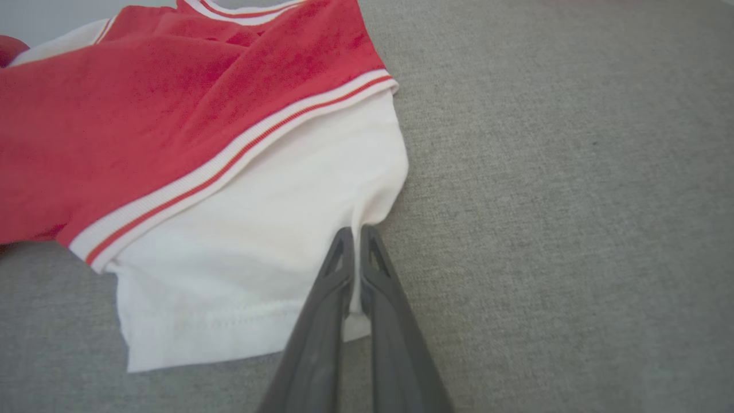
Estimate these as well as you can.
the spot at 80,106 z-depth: 140 mm
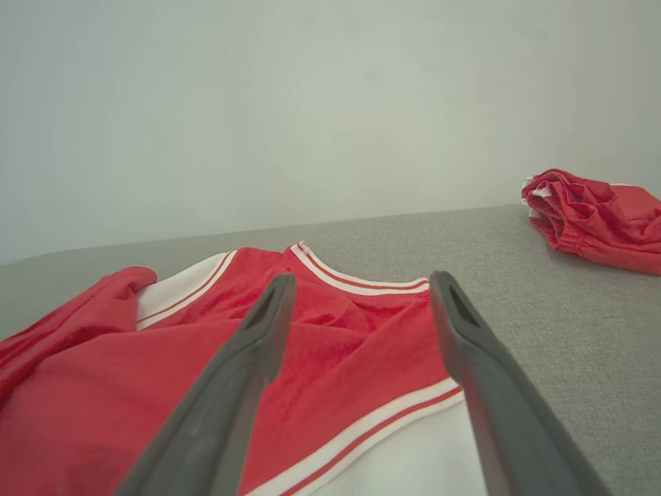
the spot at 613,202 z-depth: 243 mm
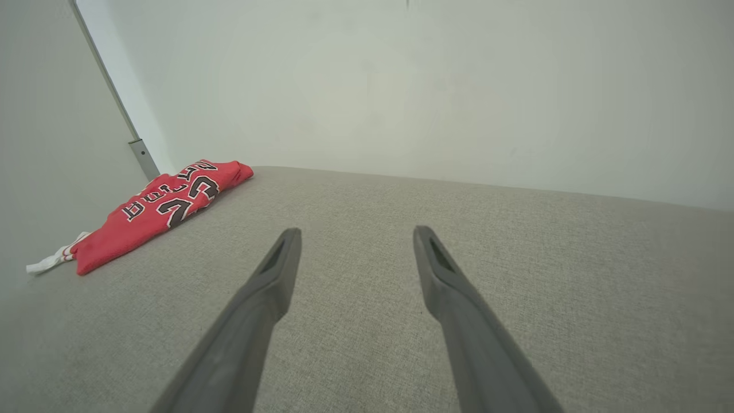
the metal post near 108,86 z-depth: 829 mm
